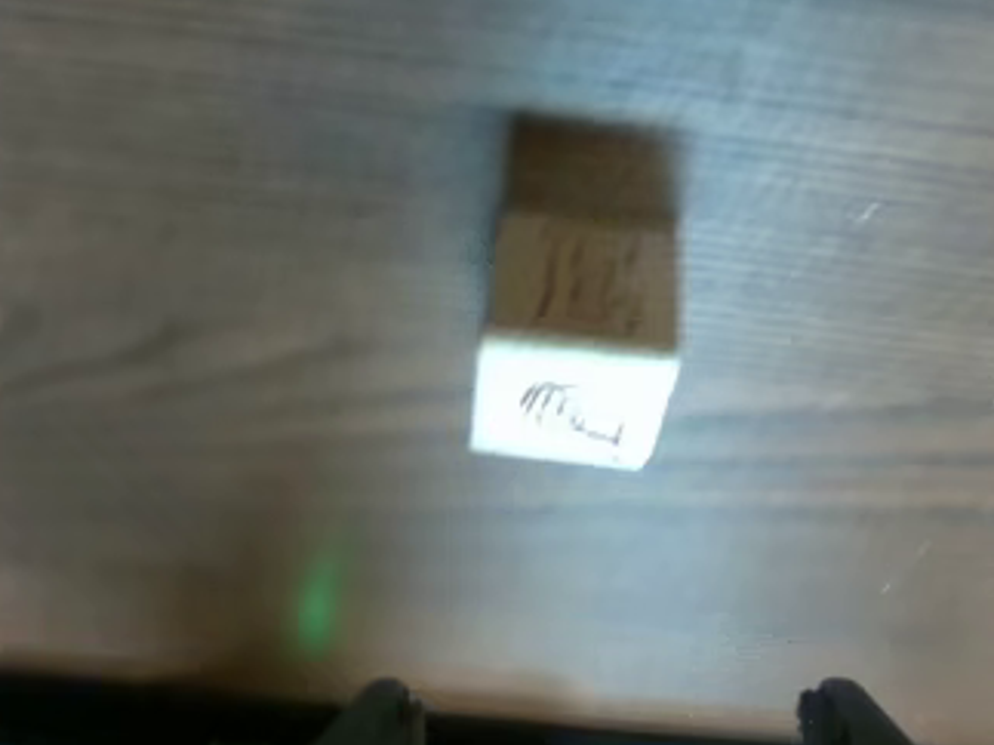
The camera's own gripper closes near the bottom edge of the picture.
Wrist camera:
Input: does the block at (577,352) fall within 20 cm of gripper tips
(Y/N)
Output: Y
